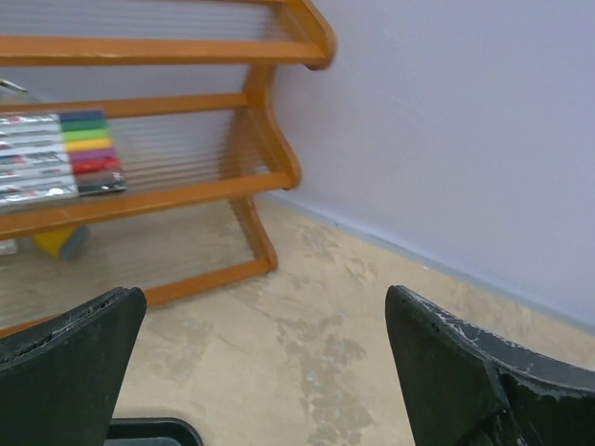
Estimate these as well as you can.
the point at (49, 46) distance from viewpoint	10.3 inches.
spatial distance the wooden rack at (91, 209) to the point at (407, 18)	14.1 inches.
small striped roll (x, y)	Not visible.
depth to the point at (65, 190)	13.7 inches.
